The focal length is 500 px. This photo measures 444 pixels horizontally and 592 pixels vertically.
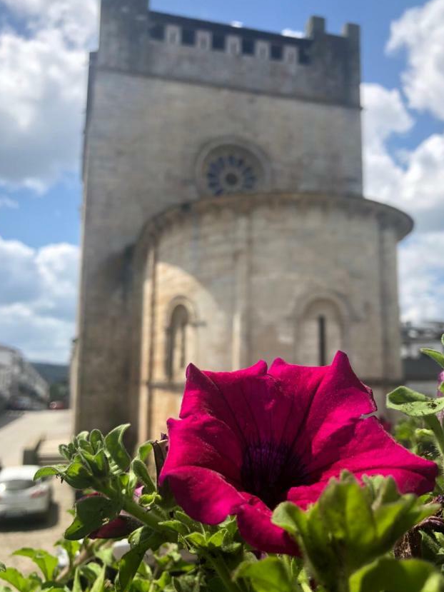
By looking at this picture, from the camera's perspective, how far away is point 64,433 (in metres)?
24.3

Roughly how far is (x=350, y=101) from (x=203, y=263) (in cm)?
1104

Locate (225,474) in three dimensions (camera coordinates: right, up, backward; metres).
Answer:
(0.00, -0.21, -0.60)

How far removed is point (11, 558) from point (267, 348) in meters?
6.00

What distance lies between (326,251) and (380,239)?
1502 mm

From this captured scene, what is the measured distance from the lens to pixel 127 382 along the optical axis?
16.0 m

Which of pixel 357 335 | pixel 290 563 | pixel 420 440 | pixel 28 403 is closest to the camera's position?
pixel 290 563

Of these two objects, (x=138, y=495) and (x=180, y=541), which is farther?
(x=138, y=495)

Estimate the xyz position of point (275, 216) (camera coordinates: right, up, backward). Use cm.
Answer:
(120, 179, -1137)

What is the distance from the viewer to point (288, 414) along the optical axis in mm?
705

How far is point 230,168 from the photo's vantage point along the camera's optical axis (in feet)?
59.3

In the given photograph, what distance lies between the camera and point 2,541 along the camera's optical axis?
30.2 feet

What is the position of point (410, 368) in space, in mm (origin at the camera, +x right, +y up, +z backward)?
(7508, -2869, -19989)

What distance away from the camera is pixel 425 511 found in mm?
422

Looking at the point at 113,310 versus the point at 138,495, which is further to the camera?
the point at 113,310

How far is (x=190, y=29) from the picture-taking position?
1833 cm

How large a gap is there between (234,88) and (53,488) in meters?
14.5

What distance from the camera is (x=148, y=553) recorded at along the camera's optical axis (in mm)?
1132

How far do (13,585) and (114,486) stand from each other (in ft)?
2.07

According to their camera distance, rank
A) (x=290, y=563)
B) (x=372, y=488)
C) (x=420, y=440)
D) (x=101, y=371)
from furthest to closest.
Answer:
(x=101, y=371), (x=420, y=440), (x=290, y=563), (x=372, y=488)

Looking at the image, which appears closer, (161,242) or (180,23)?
(161,242)

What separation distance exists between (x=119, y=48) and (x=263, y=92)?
5225mm

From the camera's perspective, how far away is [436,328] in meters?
22.2
